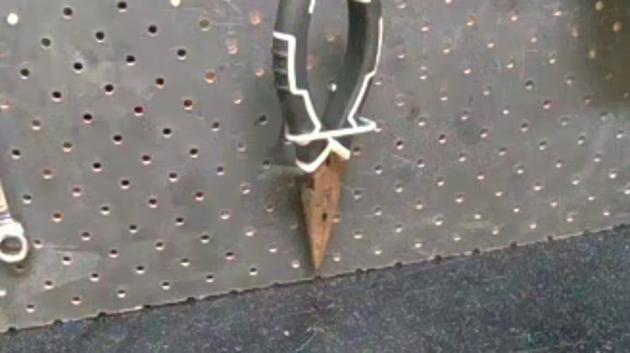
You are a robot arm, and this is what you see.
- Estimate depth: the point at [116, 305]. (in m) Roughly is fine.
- Approx. 0.35 m
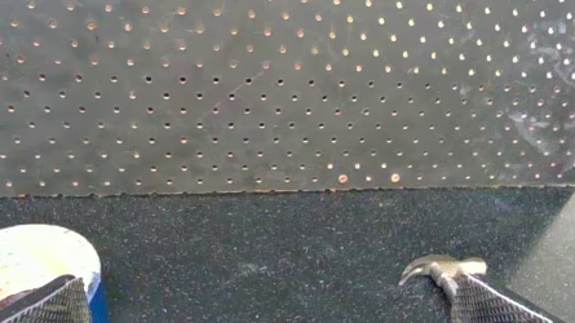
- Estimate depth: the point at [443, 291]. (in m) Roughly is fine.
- Approx. 0.30 m
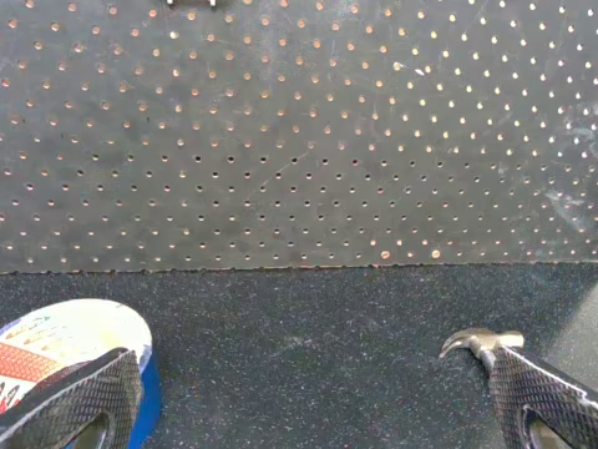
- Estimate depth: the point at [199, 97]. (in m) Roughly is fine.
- Approx. 0.31 m
